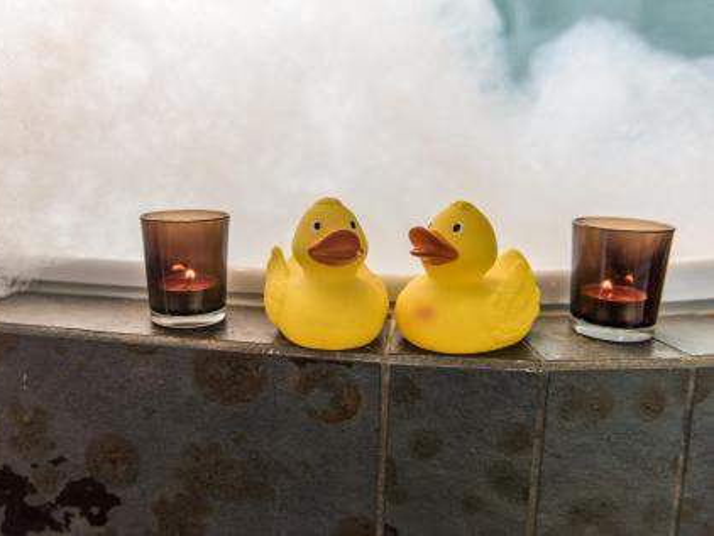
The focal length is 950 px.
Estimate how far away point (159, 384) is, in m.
0.622
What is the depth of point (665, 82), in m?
0.751
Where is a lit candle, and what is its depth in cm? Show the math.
Pixel: (618, 276)
Edge pixels: (609, 339), (625, 218)
Span in the image = √((625 − 609)² + (339 − 218)²) = 122 px
Actual span ≈ 8.0 cm
Depth = focal length × actual span ÷ span in the image = 950 × 8.0 ÷ 122 = 62.3 cm
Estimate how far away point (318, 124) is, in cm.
74.4
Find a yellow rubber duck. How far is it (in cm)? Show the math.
Pixel: (466, 288)
Edge pixels: (445, 210), (483, 350)
Span in the image = √((483 − 445)² + (350 − 210)²) = 145 px
Actual span ≈ 9.1 cm
Depth = focal length × actual span ÷ span in the image = 950 × 9.1 ÷ 145 = 59.6 cm
